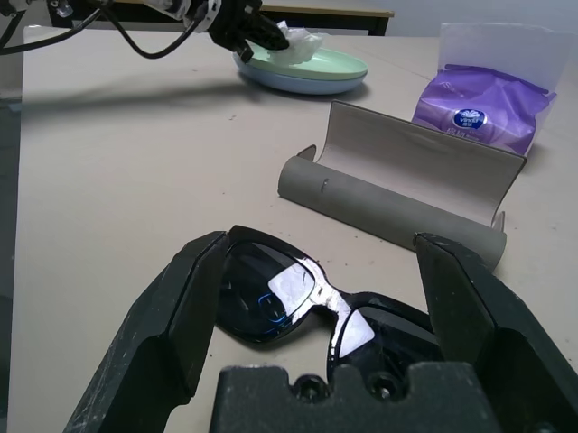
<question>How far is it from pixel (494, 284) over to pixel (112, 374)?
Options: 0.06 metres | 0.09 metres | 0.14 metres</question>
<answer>0.09 metres</answer>
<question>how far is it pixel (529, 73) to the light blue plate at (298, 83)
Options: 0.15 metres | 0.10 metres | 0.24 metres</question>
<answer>0.24 metres</answer>
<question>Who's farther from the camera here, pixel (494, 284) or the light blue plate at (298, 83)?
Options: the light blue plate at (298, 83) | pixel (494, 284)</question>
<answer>the light blue plate at (298, 83)</answer>
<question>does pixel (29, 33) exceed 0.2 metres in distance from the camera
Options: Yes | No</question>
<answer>Yes</answer>
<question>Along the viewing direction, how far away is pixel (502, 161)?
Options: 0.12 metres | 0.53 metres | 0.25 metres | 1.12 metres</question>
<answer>0.25 metres</answer>
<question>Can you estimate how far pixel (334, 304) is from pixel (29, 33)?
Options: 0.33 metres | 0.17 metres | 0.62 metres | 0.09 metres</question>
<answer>0.62 metres</answer>
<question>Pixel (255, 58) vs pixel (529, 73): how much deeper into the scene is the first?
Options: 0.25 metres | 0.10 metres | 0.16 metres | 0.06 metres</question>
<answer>0.10 metres</answer>
